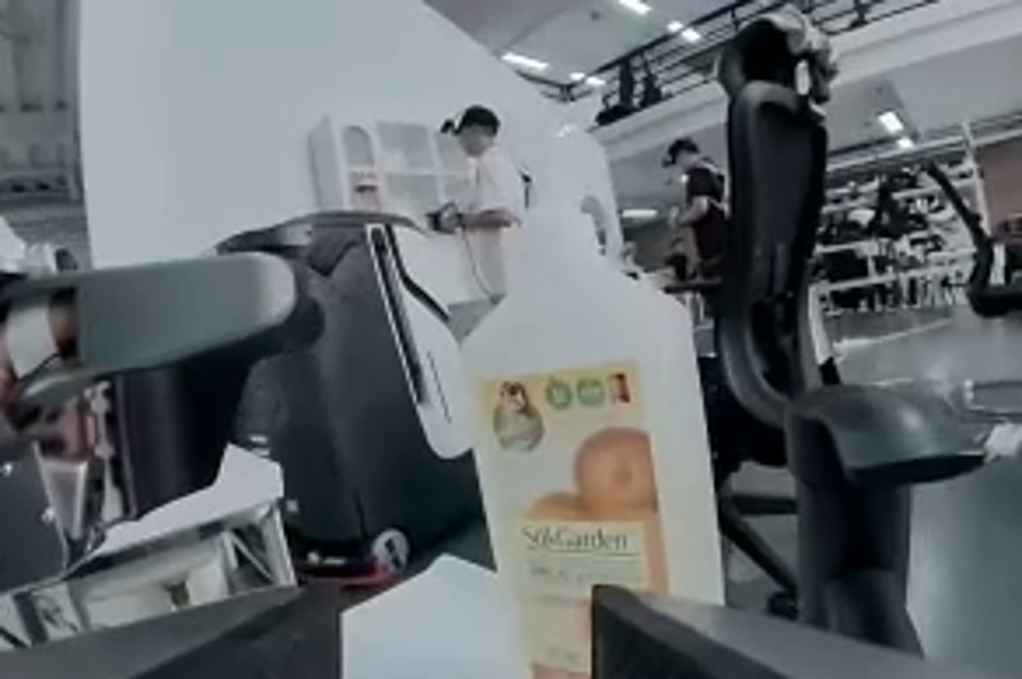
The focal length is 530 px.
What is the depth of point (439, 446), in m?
1.641
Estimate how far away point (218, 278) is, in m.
0.178
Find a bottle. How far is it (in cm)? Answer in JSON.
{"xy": [579, 365], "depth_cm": 20.8}
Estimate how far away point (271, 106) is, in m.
2.718
